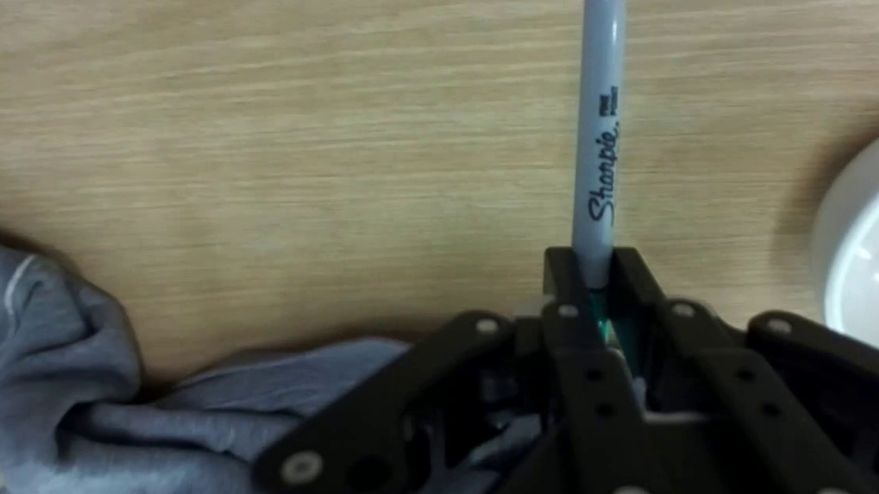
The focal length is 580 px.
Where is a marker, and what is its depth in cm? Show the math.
Location: (594, 212)
Edge pixels: (577, 126), (619, 129)
Size in pixels = sqrt((619 - 577)^2 + (129 - 126)^2) = 42 px
Actual size ≈ 1.1 cm
Depth = focal length * actual size / size in pixels = 580 * 1.1 / 42 = 15.2 cm
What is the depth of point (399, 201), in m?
0.273
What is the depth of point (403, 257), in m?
0.287
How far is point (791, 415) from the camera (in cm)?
8.8
